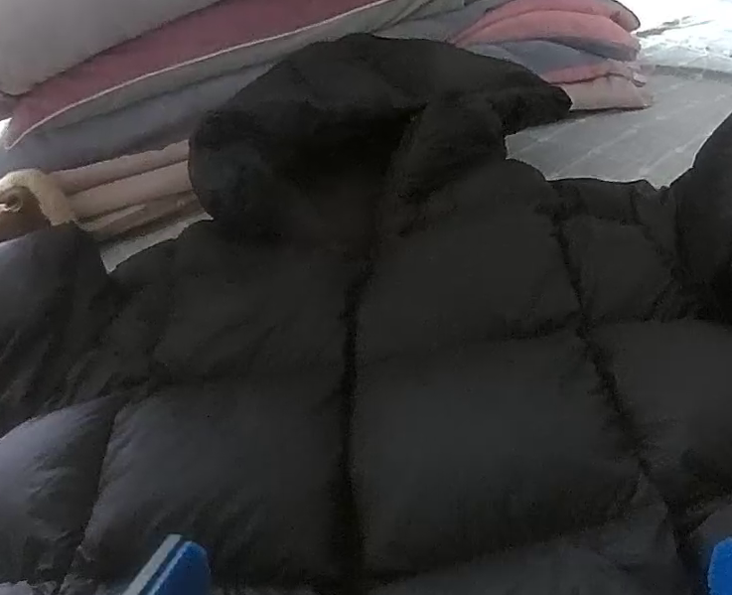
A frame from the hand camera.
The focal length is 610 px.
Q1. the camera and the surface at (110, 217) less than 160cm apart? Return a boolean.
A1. true

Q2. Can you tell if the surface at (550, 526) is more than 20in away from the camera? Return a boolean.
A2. false

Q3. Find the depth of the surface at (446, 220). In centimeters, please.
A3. That's 45.5cm.

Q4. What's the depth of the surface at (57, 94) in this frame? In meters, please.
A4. I'd estimate 0.663m.

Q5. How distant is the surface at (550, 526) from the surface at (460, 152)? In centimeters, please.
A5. Somewhere around 34.0cm.

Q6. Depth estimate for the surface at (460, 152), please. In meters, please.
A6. 0.498m.

